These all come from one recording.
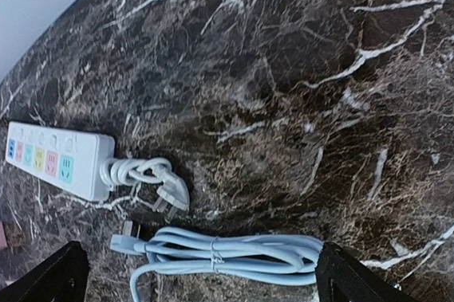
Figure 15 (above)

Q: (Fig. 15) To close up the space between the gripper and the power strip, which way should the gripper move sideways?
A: left
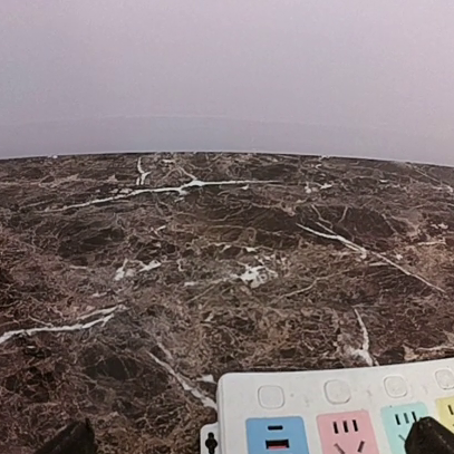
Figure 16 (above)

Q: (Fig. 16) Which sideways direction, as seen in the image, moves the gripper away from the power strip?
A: left
